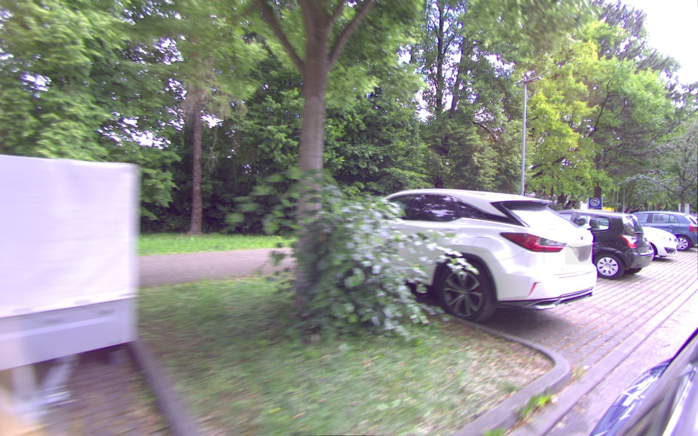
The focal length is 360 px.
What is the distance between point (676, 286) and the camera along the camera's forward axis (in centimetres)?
727

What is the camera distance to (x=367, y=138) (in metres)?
15.7

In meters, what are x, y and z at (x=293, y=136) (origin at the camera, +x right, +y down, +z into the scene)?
(-2.33, -3.37, 16.40)

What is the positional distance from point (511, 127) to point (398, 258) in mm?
15244

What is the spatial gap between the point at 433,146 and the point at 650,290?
14004 mm

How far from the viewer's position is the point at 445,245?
15.7 feet

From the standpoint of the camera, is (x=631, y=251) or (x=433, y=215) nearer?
(x=433, y=215)

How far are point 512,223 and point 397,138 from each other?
39.7 ft

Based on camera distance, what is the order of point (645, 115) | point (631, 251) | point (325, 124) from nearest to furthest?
point (325, 124) < point (631, 251) < point (645, 115)

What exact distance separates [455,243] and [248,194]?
2791 mm

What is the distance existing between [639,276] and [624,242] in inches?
47.1

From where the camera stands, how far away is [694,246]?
48.0 ft

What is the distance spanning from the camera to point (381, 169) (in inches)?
633

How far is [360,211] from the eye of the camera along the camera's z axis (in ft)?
11.6

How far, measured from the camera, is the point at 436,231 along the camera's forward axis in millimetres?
4789

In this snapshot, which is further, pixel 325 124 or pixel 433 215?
pixel 433 215

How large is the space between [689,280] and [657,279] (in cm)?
80

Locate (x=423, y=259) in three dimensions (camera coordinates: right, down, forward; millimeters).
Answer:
(1129, 627, 5125)

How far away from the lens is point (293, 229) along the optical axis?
3713mm

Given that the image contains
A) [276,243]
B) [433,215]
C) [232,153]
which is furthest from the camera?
[232,153]

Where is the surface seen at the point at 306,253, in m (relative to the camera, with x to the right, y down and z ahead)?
(-0.43, 0.42, 4.05)

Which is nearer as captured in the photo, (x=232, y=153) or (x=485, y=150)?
(x=232, y=153)

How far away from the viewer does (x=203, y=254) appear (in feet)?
26.8
